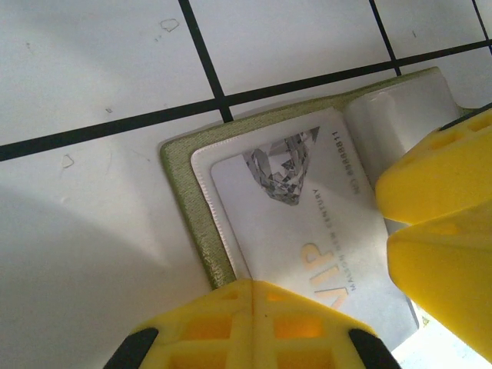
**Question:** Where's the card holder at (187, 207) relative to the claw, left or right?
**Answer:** Left, I think.

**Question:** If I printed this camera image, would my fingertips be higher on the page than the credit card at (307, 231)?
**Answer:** No.

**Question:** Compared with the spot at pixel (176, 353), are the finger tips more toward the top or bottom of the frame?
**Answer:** The finger tips are nearer the top of the frame than the spot at pixel (176, 353).

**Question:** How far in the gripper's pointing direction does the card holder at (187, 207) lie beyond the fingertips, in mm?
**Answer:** Something like 12 millimeters.

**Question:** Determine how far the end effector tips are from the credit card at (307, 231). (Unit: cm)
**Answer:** About 3 centimeters from the credit card at (307, 231).

